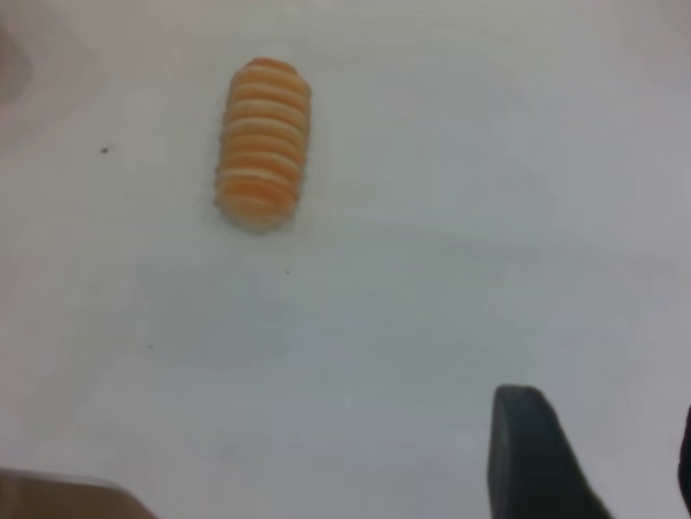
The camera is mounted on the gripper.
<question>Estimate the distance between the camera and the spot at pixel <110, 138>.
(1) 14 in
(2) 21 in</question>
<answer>2</answer>
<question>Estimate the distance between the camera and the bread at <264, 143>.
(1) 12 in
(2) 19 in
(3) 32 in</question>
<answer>2</answer>
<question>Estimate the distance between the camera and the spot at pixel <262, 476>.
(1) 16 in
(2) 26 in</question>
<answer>1</answer>
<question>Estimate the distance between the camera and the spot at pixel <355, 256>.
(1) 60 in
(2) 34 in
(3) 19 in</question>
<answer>3</answer>
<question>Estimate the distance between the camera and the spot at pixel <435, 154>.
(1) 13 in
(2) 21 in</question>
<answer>2</answer>
